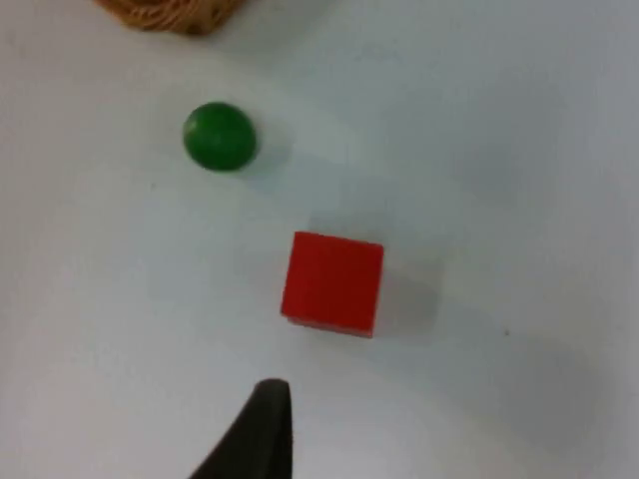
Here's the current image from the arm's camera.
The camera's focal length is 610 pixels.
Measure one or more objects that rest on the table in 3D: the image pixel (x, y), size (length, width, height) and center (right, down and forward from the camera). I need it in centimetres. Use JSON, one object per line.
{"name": "green ball", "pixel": [217, 136], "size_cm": [4.0, 3.7, 4.0], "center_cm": [-6.0, -5.9, 38.2]}

